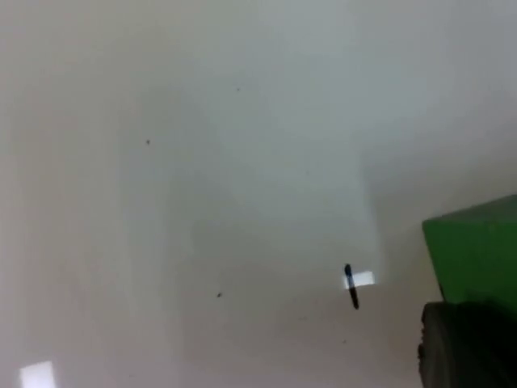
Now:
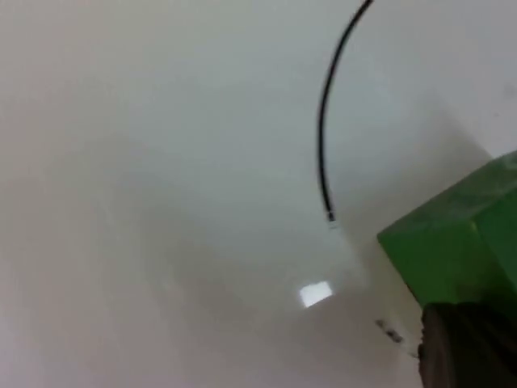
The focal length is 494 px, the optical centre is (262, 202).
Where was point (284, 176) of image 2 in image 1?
out of view
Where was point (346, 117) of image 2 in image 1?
out of view
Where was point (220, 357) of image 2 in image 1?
out of view
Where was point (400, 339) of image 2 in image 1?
out of view
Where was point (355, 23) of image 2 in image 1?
out of view
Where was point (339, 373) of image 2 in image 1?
out of view
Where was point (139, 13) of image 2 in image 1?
out of view
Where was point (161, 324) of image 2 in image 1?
out of view
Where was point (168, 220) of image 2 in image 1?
out of view
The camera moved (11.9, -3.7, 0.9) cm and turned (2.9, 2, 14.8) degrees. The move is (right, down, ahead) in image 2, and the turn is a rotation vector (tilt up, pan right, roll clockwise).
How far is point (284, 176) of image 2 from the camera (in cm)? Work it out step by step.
Match in image 1: out of view, so can't triangulate
Depth ≈ 15.7 cm
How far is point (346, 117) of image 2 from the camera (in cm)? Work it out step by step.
Match in image 1: out of view, so can't triangulate
Depth ≈ 16.3 cm
